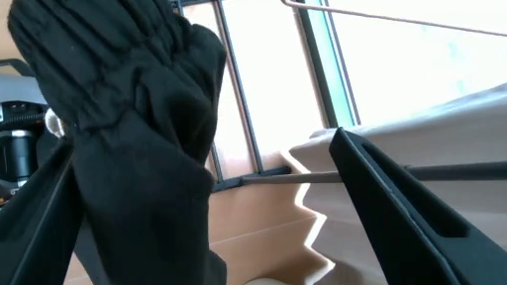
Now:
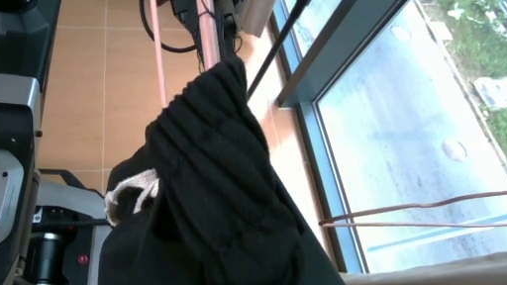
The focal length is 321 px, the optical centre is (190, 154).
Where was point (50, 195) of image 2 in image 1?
[5, 89]
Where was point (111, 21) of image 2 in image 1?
out of view
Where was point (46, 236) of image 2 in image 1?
[13, 133]
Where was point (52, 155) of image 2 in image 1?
[2, 45]
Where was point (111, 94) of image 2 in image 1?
out of view
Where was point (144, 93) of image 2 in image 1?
out of view
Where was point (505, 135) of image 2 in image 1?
out of view
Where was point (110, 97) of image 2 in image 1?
out of view
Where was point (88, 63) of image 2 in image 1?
out of view
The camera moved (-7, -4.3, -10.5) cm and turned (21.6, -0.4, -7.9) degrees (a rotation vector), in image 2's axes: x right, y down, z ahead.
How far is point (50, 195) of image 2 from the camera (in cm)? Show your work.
Same point in image 1: (5, 89)
Lens distortion: small
Corrected for the turn = (5, 89) rotated by (-21.6, 0.4, 7.9) degrees = (14, 187)
Shift in x = 14 - 50 = -36 px
Pixels from centre = 14 - 190 = -176 px
Depth = (focal length * move right - pixels from centre * move ahead) / shift = (321 * (-7) - (-176) * (-10.5)) / (-36) = (-2247 - 1848) / (-36) = -4095 / (-36) = 113.8 cm
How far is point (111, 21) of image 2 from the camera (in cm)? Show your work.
Same point in image 1: out of view, so can't triangulate
Depth by eye ~ 178.1 cm
